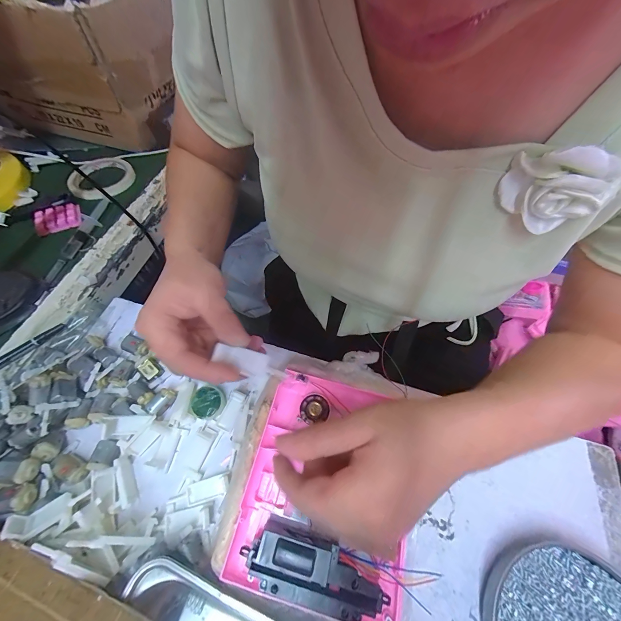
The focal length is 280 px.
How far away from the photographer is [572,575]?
230mm

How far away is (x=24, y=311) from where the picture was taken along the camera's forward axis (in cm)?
33.1

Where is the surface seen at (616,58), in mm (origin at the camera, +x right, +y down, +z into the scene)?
(145, -119, 131)

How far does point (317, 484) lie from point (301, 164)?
228mm

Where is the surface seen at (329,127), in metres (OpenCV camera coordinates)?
(0.013, -0.126, 0.191)

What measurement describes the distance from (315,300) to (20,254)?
16.68 inches

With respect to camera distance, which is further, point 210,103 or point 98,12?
point 98,12

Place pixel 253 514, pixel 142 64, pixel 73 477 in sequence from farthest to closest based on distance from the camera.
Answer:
pixel 142 64 > pixel 73 477 > pixel 253 514

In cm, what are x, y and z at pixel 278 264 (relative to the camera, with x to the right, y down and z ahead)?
(-6.1, -8.7, 52.1)

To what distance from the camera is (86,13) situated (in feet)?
1.191

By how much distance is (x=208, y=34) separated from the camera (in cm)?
19.7

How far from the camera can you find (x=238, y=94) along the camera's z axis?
0.223m

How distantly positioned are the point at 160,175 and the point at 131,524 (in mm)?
478

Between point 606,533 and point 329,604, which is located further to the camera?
point 606,533

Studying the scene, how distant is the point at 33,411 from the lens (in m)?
0.265

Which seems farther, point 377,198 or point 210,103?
point 210,103

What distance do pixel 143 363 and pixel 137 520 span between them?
5.67 inches

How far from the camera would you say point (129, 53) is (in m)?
0.428

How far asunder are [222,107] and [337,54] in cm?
12.3

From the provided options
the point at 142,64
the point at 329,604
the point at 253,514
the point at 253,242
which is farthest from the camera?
the point at 253,242

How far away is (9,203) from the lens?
43.1 cm

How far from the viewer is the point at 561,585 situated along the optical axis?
0.229 metres

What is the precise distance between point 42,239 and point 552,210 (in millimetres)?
584
